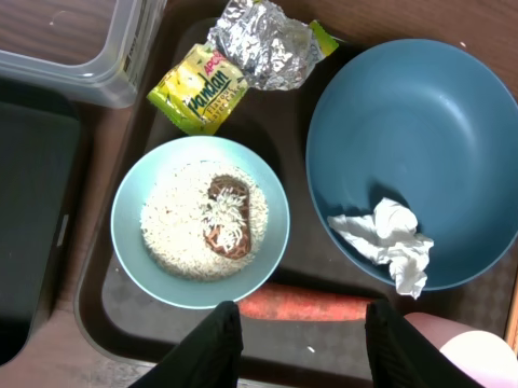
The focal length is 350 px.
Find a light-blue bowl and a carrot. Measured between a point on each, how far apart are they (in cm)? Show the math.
Light-blue bowl: at (189, 294), depth ~ 25.1 cm
Carrot: at (277, 302), depth ~ 26.9 cm
Difference across the image ~ 6.3 cm
Depth difference = 26.9 - 25.1 = 1.8 cm
Distance = sqrt(difference across the image**2 + depth difference**2) = sqrt(6.3**2 + 1.8**2) = 6.6 cm
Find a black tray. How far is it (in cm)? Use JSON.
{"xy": [134, 327], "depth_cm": 27.4}
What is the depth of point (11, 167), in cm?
26.0
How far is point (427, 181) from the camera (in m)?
0.329
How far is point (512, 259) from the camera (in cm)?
34.8
